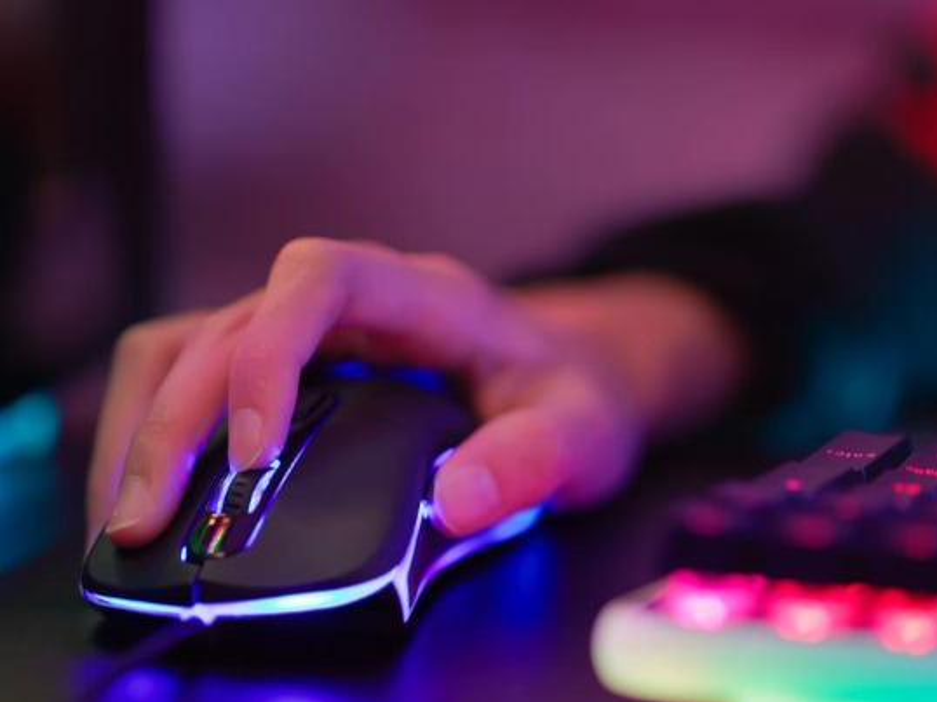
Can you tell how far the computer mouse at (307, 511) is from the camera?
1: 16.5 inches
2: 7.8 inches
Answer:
1: 16.5 inches
